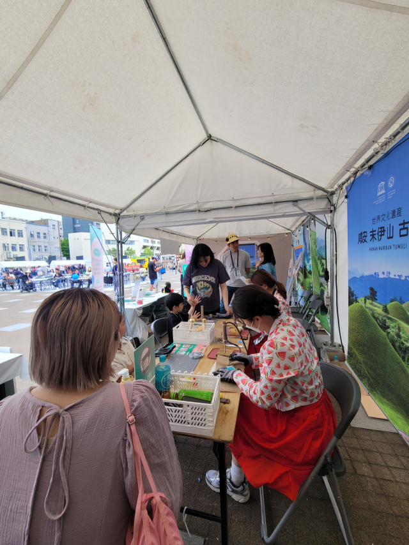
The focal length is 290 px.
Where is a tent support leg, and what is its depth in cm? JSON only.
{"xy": [332, 276], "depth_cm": 409.4}
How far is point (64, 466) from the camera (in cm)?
113.0
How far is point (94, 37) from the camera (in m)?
2.207
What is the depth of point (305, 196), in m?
3.983
